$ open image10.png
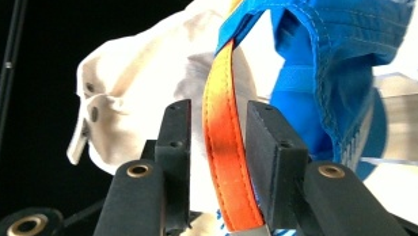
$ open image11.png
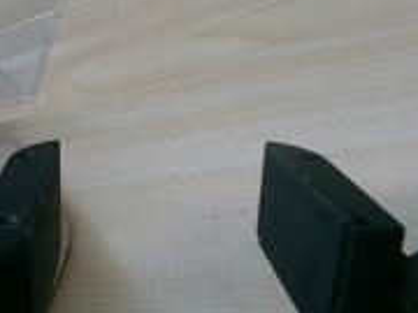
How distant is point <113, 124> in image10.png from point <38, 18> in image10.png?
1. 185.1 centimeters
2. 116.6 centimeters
2

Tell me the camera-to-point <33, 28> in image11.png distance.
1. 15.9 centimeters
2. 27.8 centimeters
2

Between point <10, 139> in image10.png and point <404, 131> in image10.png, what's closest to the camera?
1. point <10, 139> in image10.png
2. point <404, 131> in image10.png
2

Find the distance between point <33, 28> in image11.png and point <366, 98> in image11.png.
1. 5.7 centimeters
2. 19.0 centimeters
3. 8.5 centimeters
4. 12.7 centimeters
2

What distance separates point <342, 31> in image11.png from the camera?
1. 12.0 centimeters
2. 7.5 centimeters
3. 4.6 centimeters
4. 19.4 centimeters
4

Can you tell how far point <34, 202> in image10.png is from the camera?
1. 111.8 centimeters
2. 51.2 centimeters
1

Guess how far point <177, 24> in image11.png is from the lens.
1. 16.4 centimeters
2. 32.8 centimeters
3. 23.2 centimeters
3

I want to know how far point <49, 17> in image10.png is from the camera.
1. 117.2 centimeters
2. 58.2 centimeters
1

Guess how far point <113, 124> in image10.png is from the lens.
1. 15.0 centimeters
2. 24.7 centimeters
2

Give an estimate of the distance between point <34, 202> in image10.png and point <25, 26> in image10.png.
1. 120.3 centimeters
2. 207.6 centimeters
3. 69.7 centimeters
3

